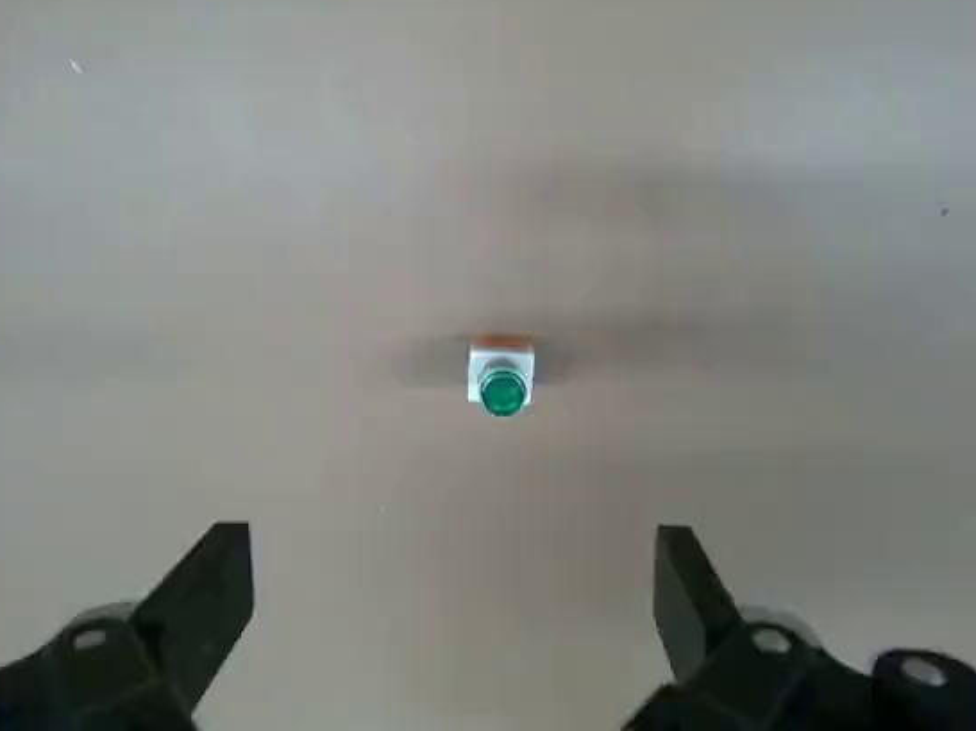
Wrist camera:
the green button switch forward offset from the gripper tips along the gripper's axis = 222 mm
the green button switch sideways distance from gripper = 8 mm right
